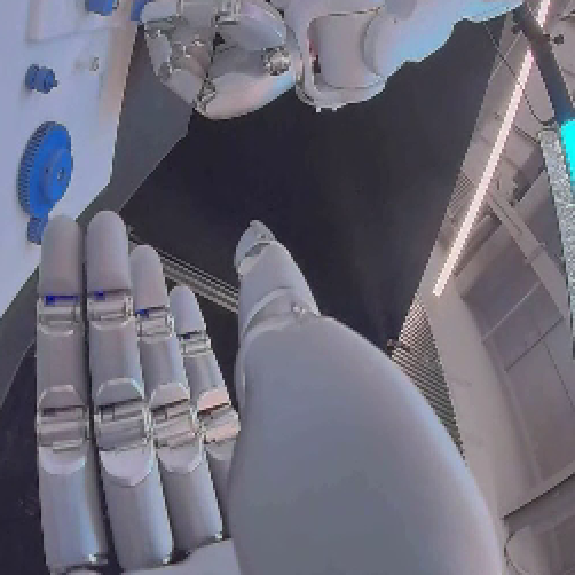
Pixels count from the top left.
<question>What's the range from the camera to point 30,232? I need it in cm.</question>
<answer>20.9 centimeters</answer>
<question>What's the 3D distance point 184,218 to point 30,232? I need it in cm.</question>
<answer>86.2 centimeters</answer>
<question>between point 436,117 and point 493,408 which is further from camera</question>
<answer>Point 493,408</answer>
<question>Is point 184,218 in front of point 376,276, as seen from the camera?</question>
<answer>Yes</answer>
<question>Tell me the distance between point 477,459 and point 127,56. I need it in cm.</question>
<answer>203.9 centimeters</answer>
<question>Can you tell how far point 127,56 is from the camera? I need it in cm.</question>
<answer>28.5 centimeters</answer>
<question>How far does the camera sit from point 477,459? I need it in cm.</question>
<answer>150.0 centimeters</answer>
